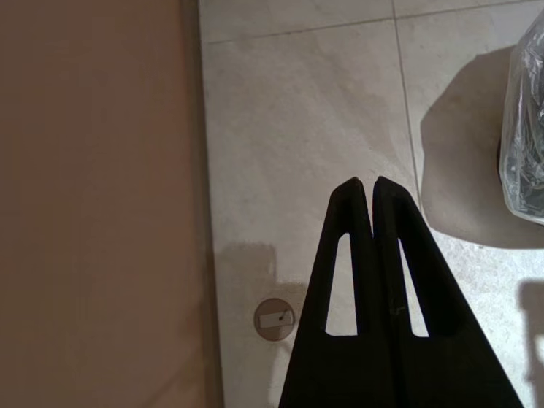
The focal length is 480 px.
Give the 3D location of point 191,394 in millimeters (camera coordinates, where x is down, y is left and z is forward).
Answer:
(240, 101, 606)

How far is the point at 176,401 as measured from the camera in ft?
1.863

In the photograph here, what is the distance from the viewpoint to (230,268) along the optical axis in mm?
696

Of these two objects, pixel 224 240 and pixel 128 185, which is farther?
pixel 224 240

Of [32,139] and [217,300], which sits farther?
[217,300]

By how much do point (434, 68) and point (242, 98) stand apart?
0.291 metres

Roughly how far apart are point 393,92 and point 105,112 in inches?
16.05

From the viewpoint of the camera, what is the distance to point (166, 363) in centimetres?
55.7

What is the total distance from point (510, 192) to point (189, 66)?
49.6cm

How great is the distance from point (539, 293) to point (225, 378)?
1.475 feet

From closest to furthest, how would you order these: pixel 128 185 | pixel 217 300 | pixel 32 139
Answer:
pixel 32 139
pixel 128 185
pixel 217 300

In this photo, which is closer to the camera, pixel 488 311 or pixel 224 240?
pixel 488 311

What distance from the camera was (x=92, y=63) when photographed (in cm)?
47.1

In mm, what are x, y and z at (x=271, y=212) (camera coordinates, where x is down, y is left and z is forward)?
(13, 1, 699)

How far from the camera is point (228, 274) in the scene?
69.5 centimetres

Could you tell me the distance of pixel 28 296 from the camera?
355mm

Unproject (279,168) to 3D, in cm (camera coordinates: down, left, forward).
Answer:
(-5.1, -1.1, 70.9)

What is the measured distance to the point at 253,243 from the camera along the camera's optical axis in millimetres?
696

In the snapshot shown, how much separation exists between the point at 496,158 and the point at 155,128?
0.460 metres

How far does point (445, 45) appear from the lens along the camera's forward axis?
690mm

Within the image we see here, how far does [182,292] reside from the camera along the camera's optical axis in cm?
61.2

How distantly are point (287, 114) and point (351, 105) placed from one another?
0.320ft

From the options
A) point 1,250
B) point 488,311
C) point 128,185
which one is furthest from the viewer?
point 488,311
